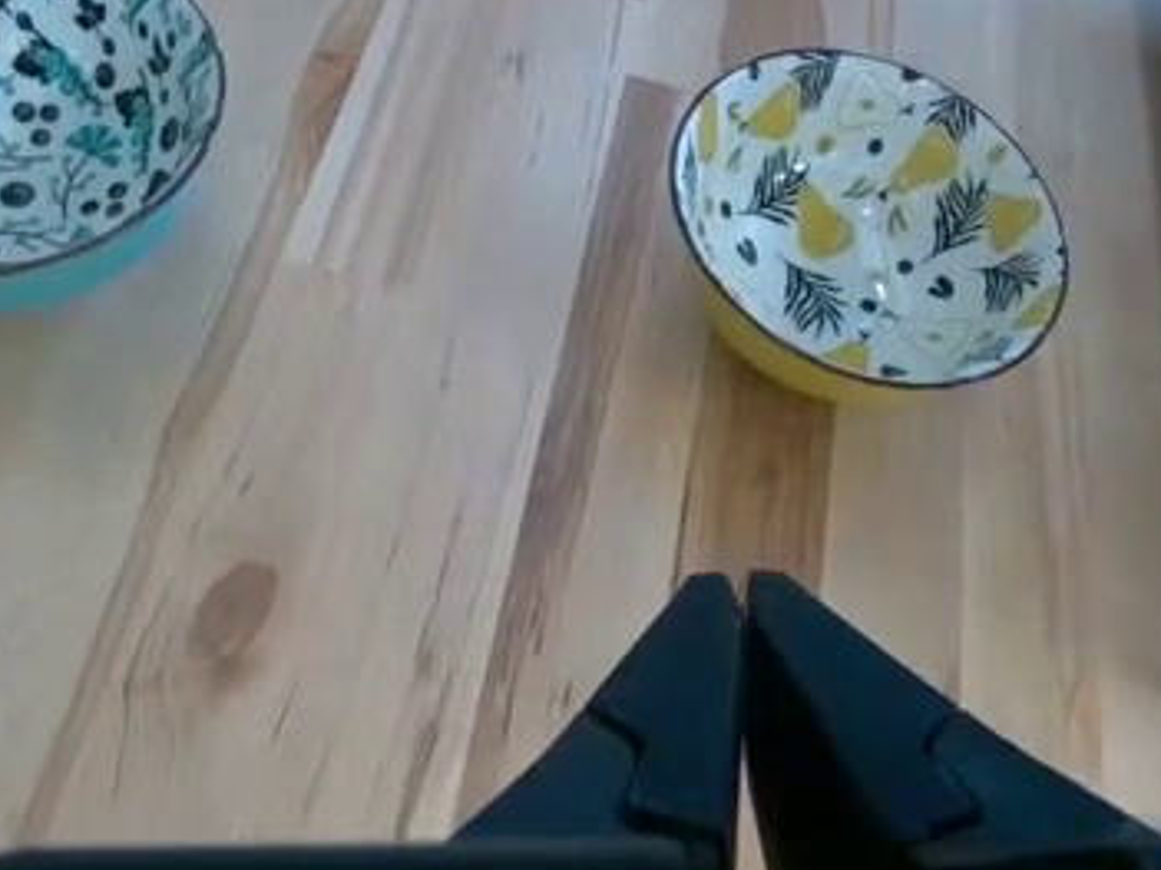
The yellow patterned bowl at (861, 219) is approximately 10.4 centimetres in width.
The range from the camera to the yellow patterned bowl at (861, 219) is 35.8 centimetres.
